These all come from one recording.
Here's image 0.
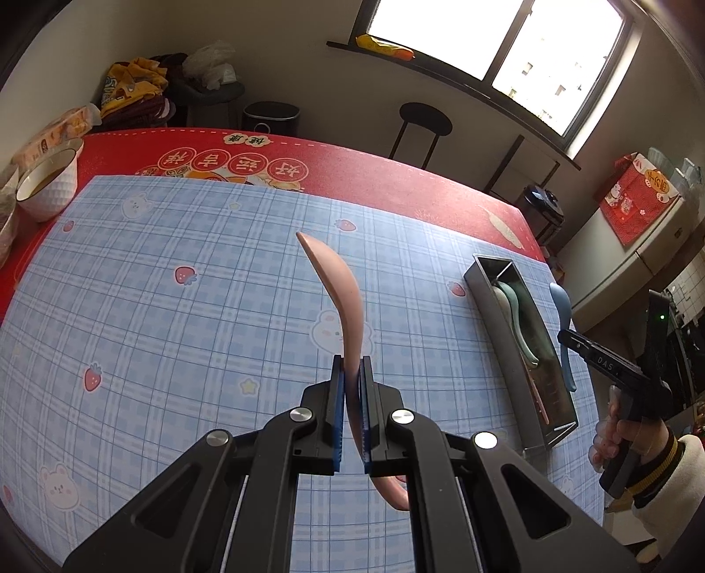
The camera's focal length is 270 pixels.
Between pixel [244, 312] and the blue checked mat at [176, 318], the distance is 0.072m.
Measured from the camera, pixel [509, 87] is 0.927m away.
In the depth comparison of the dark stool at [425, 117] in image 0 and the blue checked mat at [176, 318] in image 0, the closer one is the blue checked mat.
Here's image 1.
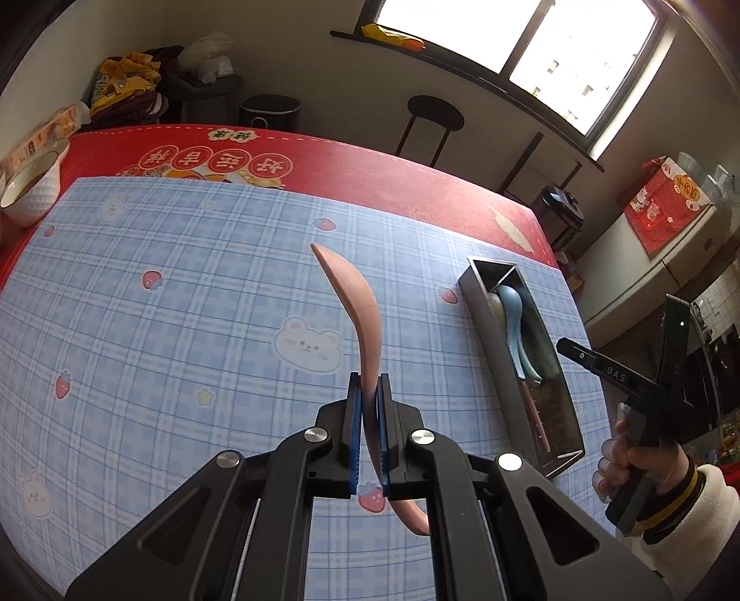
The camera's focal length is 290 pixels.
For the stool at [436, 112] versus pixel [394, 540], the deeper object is the stool at [436, 112].
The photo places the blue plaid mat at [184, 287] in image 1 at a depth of 0.247m.
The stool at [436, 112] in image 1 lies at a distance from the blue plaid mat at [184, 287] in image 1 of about 1.121m.
